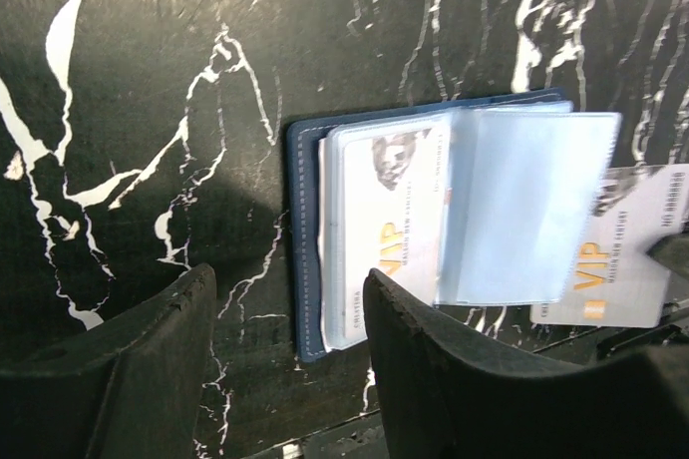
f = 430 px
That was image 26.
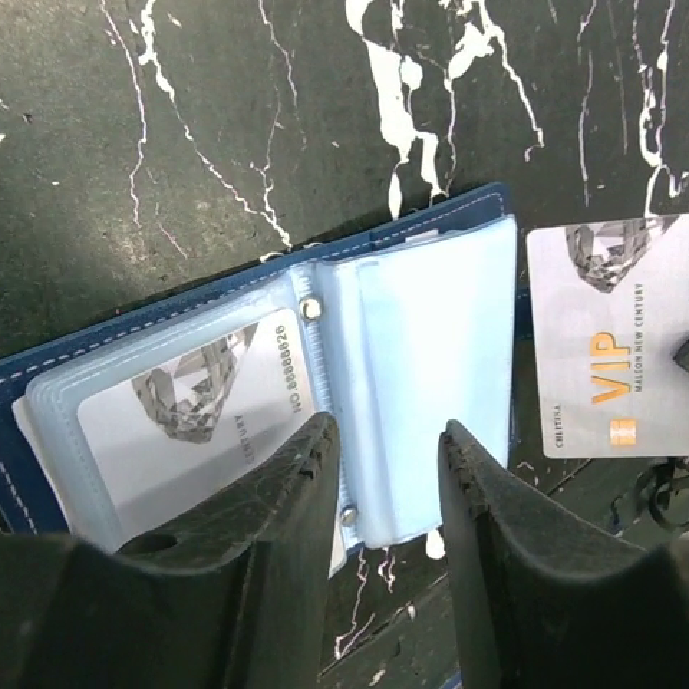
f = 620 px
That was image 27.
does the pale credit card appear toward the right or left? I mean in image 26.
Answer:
right
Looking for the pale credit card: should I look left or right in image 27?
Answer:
right
